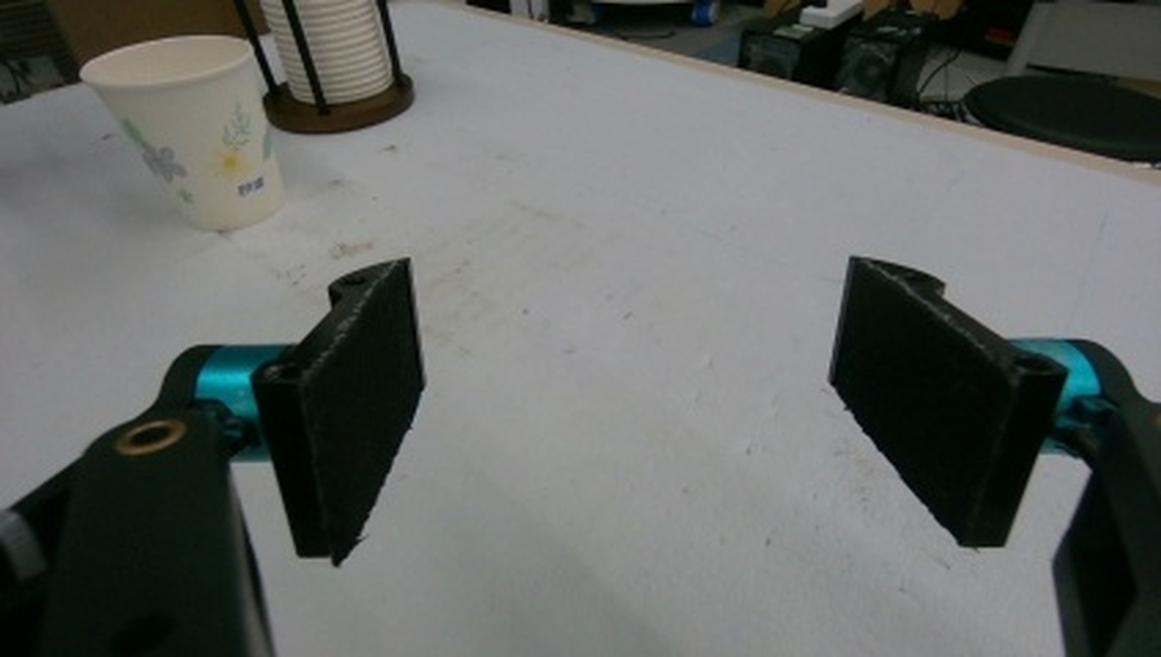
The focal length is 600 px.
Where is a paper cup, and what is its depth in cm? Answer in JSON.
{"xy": [176, 86], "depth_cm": 26.2}
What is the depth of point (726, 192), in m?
0.332
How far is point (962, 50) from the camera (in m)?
2.366
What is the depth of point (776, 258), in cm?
28.6
